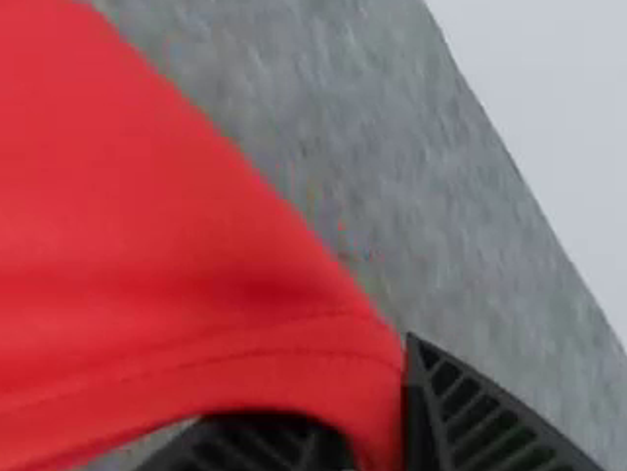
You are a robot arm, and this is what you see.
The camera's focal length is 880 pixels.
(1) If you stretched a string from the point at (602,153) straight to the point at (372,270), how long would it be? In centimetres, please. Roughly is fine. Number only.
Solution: 13
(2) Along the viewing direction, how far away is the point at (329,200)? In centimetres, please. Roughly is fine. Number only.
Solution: 37
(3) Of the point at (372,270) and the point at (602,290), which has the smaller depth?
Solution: point at (372,270)
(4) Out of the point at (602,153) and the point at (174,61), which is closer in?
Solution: point at (174,61)
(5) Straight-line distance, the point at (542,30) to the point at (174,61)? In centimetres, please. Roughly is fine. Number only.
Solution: 16
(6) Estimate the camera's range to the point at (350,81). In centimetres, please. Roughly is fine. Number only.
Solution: 38
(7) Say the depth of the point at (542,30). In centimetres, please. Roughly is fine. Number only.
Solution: 38
